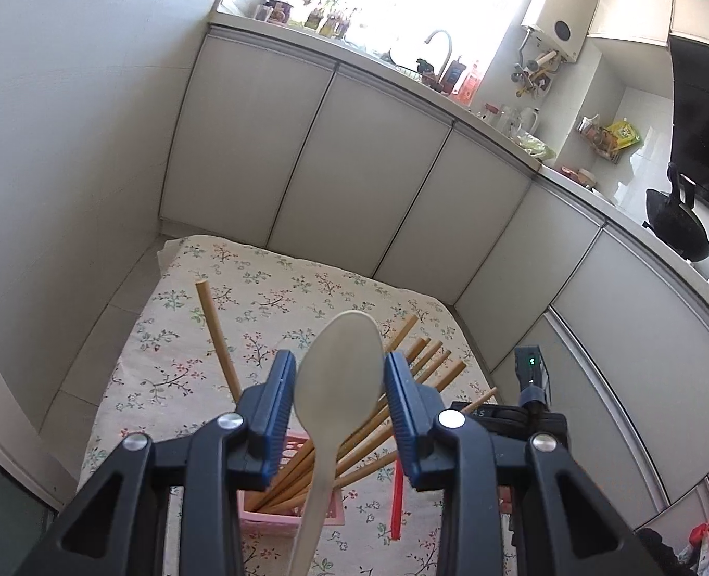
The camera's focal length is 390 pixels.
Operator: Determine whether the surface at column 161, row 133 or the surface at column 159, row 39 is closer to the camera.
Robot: the surface at column 159, row 39
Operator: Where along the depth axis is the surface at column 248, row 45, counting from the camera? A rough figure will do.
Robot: 64 centimetres
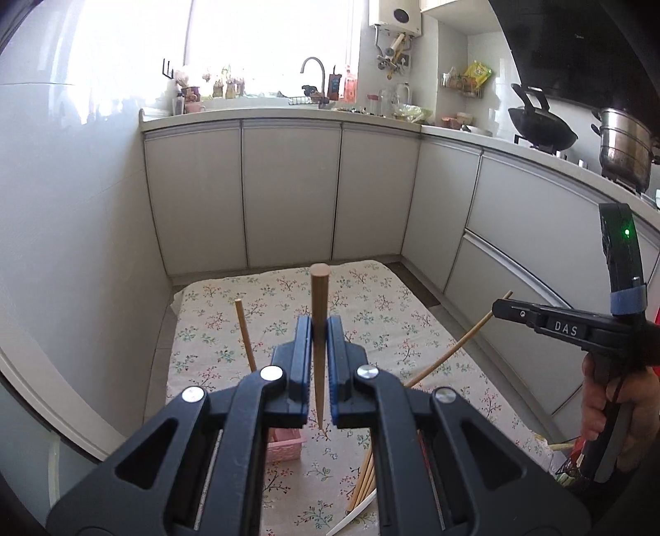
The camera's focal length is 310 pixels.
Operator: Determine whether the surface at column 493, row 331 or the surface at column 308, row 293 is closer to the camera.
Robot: the surface at column 308, row 293
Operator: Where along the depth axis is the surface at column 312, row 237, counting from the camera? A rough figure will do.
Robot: 110 centimetres
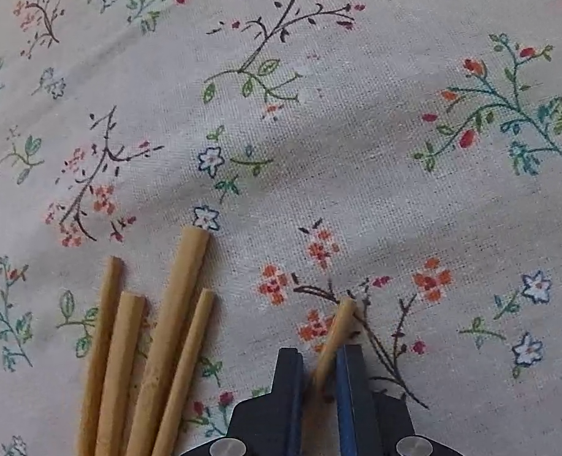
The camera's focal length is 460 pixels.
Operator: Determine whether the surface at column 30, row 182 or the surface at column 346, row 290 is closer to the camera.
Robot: the surface at column 346, row 290
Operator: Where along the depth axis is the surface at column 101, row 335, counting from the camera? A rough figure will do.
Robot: 14 centimetres
